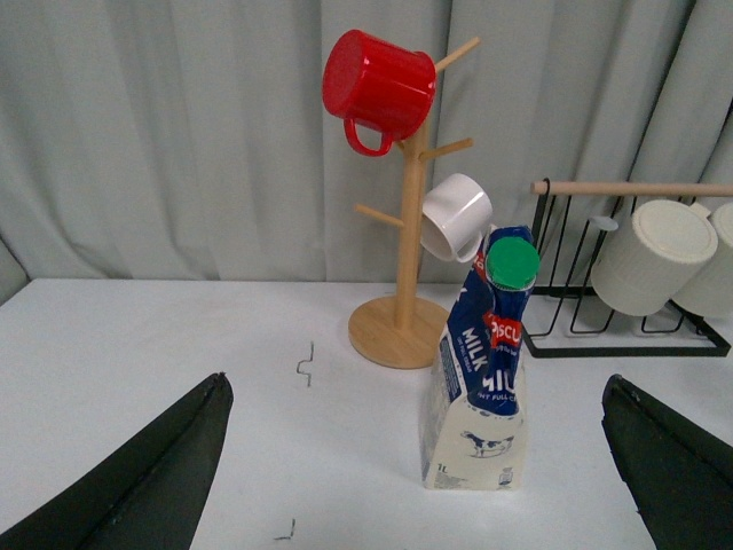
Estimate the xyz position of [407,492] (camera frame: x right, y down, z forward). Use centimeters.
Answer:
(3.2, 16.6, 36.1)

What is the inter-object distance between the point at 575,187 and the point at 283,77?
31.8 cm

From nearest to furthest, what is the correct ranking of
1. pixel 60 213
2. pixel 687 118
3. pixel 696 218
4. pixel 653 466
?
pixel 653 466
pixel 696 218
pixel 687 118
pixel 60 213

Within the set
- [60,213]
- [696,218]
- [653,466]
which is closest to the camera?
[653,466]

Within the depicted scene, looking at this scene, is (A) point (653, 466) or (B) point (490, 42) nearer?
(A) point (653, 466)

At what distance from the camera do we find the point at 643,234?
16.35 inches

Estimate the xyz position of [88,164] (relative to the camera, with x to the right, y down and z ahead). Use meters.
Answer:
(-0.316, -0.134, 0.516)

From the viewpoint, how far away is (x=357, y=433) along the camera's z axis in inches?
16.16

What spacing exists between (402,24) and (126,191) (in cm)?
35.8

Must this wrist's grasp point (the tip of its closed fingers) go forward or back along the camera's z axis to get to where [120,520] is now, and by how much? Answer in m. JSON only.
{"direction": "back", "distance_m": 0.038}

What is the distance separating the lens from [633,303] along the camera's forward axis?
458mm

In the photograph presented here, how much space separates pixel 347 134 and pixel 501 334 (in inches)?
7.99

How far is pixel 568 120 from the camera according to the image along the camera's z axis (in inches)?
19.64

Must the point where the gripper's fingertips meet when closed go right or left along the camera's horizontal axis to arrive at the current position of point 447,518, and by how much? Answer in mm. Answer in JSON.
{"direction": "right", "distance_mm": 52}

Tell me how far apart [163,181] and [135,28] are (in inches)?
6.22

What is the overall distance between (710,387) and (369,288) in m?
0.395

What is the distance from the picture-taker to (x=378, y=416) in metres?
0.428

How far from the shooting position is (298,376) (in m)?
0.472

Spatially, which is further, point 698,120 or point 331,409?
point 698,120

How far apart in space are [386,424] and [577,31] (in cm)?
42.5

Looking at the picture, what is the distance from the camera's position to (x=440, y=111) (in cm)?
47.0

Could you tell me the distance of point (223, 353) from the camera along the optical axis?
502mm

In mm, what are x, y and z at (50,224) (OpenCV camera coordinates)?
(-396, -73, 569)

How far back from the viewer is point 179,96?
48.3 centimetres

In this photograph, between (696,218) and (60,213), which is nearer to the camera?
(696,218)

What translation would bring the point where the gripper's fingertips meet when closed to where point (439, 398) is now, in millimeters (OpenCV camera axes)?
(47, 67, 247)

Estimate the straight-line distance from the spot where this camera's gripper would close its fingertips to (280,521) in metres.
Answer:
0.294
